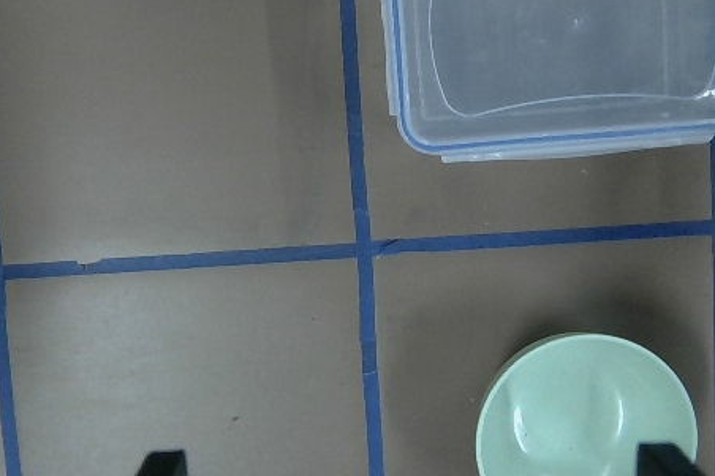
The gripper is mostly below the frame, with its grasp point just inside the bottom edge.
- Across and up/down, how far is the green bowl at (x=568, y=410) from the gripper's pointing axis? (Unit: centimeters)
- Move 13.2 cm right and 12.2 cm down.
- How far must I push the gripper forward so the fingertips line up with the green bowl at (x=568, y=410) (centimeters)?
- The green bowl at (x=568, y=410) is 32.3 cm ahead.
